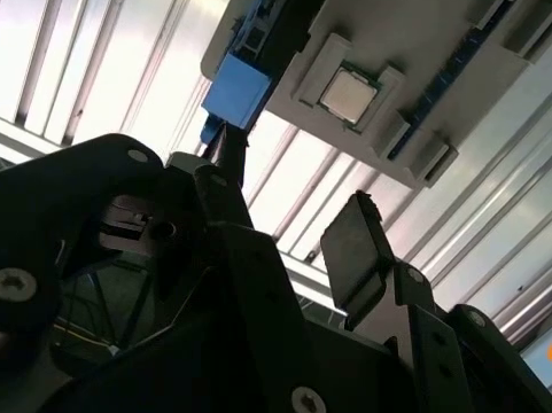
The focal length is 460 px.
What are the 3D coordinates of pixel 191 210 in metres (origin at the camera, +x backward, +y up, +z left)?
(-0.103, -0.001, 0.019)

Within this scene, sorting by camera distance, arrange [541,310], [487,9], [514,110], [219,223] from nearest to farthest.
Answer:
[219,223]
[487,9]
[514,110]
[541,310]

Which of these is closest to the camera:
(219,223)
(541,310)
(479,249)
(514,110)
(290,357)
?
(290,357)

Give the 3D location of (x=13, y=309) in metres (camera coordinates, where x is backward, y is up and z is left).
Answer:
(-0.060, -0.014, 0.036)

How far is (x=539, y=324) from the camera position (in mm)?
465

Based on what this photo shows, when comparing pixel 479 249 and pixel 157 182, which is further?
pixel 479 249

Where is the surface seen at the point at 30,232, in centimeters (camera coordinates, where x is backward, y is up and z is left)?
(-7.2, -0.4, 4.0)

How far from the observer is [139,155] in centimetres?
10.6

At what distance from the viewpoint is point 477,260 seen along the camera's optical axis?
43.5cm

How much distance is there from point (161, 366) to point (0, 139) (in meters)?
0.386

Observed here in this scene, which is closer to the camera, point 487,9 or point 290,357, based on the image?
point 290,357

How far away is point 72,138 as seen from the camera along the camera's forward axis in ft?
1.252

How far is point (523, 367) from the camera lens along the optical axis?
4.09 inches

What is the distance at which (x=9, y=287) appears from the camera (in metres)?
0.063

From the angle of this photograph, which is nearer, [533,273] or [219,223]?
[219,223]

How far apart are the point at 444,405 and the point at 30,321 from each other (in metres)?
0.067

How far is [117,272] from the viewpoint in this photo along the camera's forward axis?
4.828ft

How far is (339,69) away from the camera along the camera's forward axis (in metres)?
0.335

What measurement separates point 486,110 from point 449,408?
325 millimetres

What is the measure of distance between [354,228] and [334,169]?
25.2 cm

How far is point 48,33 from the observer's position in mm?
336

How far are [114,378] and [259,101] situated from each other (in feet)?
0.493

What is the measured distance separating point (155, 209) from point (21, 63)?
0.322 meters
